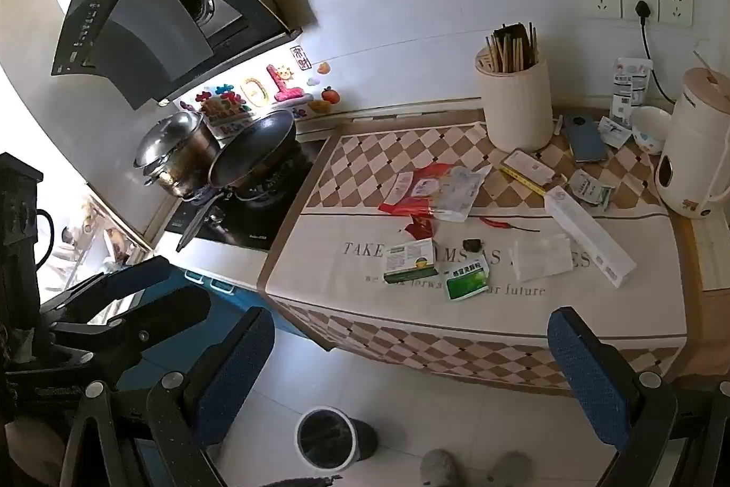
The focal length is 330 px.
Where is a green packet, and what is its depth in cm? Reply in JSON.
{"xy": [467, 280], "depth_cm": 53.8}
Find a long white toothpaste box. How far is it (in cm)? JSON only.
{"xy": [568, 212], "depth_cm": 50.3}
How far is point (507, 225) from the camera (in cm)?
58.1
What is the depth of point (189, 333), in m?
1.07
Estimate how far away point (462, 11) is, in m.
0.60
